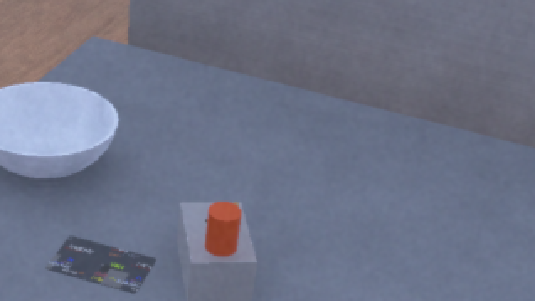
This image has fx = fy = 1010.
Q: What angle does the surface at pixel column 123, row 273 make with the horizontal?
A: Roughly 0°
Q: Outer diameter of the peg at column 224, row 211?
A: Roughly 3cm
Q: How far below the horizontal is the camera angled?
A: Roughly 31°
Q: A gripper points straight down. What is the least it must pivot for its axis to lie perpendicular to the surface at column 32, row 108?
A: Roughly 58°
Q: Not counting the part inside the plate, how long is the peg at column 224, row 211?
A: Roughly 4cm
